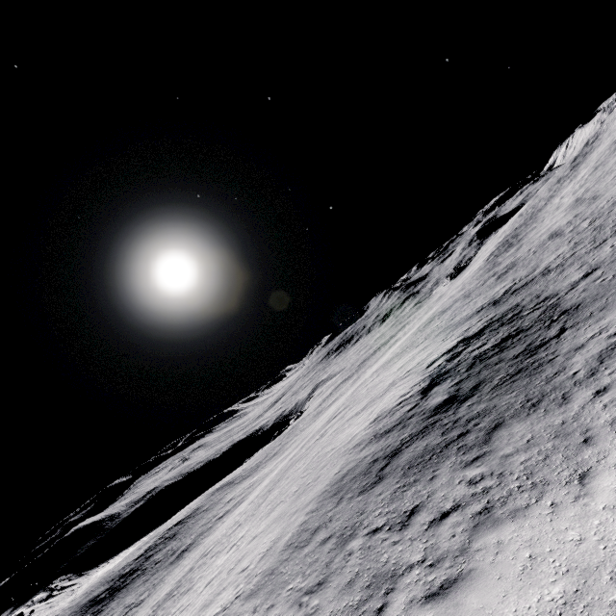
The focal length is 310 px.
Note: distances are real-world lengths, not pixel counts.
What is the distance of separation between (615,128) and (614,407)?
350 feet

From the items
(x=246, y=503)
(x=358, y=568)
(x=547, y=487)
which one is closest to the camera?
(x=547, y=487)

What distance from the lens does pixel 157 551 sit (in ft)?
160

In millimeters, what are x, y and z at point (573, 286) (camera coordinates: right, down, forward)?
(16398, -1339, 19047)

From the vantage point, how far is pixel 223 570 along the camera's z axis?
15523mm

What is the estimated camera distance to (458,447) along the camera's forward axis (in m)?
10.3

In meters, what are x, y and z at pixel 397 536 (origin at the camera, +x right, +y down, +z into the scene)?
(2.30, 5.85, 7.88)

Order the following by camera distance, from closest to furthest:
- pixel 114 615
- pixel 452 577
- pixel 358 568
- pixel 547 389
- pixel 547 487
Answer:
pixel 452 577 → pixel 547 487 → pixel 358 568 → pixel 547 389 → pixel 114 615

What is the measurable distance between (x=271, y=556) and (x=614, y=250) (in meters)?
26.3

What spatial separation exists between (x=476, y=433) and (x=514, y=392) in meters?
2.60

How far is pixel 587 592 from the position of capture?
4188mm

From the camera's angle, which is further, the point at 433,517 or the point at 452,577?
the point at 433,517

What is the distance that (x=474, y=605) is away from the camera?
5.00 meters

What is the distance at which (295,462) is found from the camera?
26203mm

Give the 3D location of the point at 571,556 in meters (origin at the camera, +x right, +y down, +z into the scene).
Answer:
(4.10, 3.87, 4.80)

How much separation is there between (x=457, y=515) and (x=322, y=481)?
29.1 feet

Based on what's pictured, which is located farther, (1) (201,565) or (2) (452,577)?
(1) (201,565)

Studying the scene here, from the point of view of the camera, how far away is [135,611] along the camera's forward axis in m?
32.9

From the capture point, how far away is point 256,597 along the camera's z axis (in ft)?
30.7

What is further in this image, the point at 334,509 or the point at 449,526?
the point at 334,509

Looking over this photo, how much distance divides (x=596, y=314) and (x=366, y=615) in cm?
1514

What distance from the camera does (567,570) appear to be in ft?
15.2

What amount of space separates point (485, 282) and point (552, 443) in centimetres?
4164
